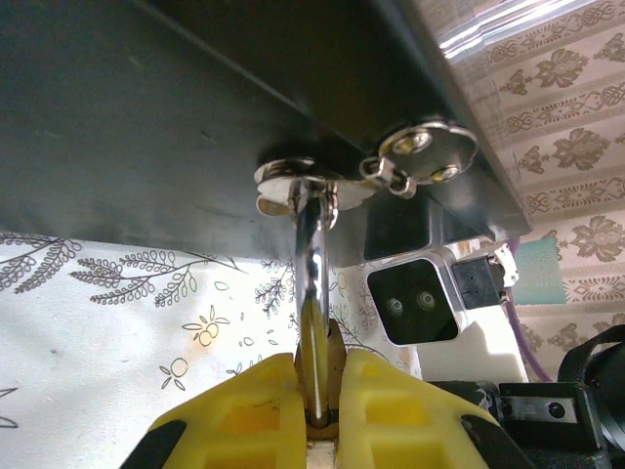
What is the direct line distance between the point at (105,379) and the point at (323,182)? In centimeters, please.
It comes to 7.7 centimeters.
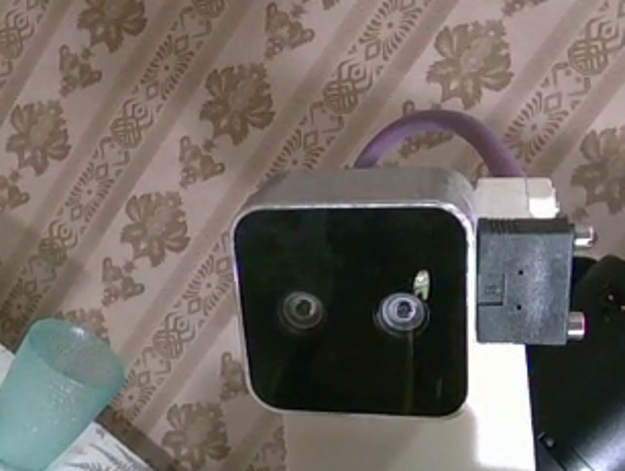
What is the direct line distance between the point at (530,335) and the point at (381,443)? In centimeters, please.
It comes to 4.1 centimeters.
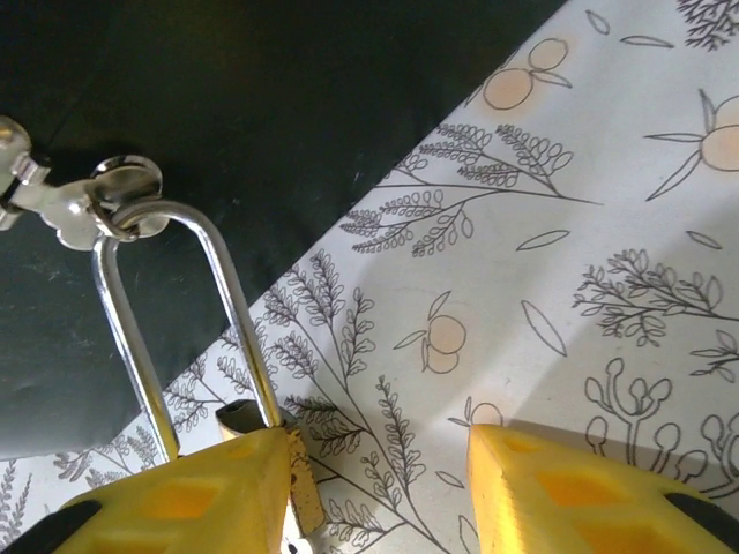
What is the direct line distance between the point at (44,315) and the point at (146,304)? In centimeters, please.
It comes to 2.2 centimeters.
